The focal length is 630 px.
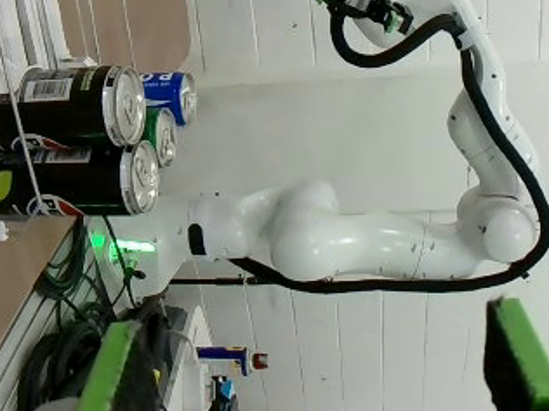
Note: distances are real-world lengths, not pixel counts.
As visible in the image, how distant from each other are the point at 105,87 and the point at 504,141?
70.6 cm

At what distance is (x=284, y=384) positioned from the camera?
2.86m

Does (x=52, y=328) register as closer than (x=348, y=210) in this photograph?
Yes

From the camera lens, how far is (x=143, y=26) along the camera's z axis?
2.774 feet

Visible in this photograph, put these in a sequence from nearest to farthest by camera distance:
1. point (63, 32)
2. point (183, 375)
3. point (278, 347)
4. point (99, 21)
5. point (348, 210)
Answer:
point (63, 32) → point (99, 21) → point (183, 375) → point (348, 210) → point (278, 347)

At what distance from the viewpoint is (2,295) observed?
503mm

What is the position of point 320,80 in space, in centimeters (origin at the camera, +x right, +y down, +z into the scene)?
(15.0, -41.2, 204.7)

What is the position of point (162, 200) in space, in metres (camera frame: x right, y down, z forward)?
(-0.192, -0.007, 1.070)

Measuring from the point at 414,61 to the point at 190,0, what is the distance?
0.76 metres

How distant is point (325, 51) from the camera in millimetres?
1999

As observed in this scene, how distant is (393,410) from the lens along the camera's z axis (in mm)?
2906

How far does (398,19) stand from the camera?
904mm

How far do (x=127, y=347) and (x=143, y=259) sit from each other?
0.92 metres

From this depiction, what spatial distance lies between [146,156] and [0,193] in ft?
0.38

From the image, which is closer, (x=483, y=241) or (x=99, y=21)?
(x=99, y=21)

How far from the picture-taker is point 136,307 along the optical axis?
1.15 m

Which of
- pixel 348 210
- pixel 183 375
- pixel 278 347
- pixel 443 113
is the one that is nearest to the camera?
pixel 183 375

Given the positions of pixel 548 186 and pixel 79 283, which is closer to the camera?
pixel 79 283

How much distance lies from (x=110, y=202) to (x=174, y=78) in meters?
0.17

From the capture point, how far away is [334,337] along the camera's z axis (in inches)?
105.65

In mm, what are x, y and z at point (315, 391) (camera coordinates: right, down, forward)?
(178, 876, 2871)

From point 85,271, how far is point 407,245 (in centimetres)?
51.4

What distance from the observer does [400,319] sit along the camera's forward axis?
102.60 inches
